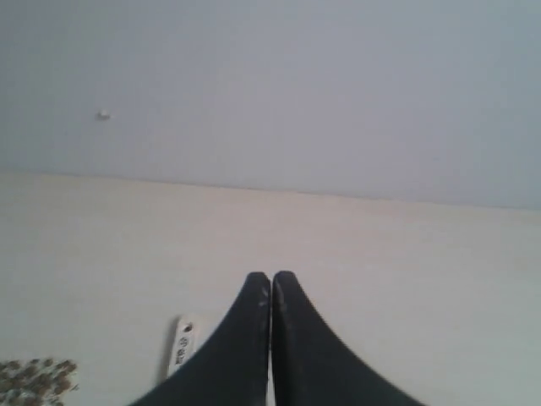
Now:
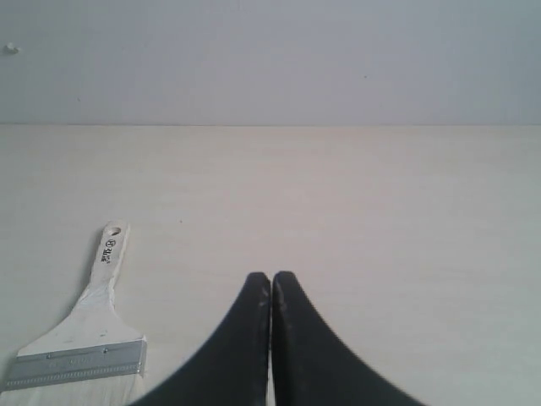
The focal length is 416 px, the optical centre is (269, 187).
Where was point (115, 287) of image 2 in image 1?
hidden
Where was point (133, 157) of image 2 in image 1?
[206, 230]
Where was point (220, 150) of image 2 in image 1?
[286, 228]
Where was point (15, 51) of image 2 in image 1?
[107, 116]
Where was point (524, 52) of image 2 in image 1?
out of view
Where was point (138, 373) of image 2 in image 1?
out of view
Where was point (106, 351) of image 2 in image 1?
out of view
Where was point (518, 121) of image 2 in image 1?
out of view
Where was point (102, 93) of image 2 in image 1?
[181, 158]
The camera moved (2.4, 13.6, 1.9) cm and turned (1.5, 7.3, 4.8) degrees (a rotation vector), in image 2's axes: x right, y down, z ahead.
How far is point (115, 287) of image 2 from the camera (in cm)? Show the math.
Match in image 1: hidden, so can't triangulate
Depth ≈ 38.2 cm
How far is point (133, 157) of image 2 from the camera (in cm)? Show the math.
Match in image 1: (206, 230)
Lens distortion: small
With the camera's turn undone = (206, 230) rotated by (-1.5, -7.3, -4.8) degrees = (155, 250)
Shift in y = 250 - 157 = 93 px
Pixels from centre = 250 - 187 = 63 px
Depth = (focal length * move down - pixels from centre * move ahead) / shift = (416 * 13.6 - 63 * 1.9) / 93 = (5657.6 - 119.7) / 93 = 5537.9 / 93 = 59.5 cm
